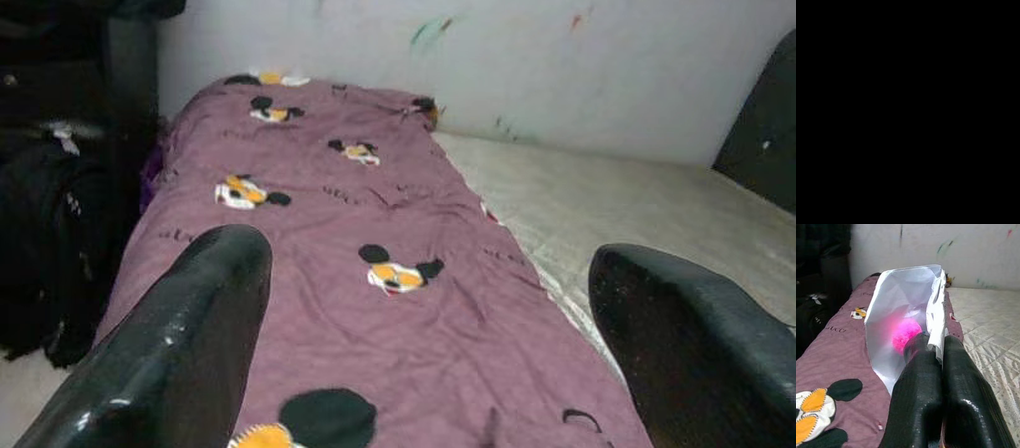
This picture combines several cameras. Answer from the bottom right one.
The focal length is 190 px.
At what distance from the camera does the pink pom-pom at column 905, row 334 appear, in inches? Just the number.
5
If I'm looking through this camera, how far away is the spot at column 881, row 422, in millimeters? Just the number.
434
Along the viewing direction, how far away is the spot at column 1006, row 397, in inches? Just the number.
22
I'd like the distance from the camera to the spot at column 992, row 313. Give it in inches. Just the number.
40
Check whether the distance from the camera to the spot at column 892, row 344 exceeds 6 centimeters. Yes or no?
yes
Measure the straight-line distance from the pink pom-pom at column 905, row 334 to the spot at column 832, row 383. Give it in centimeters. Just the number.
53
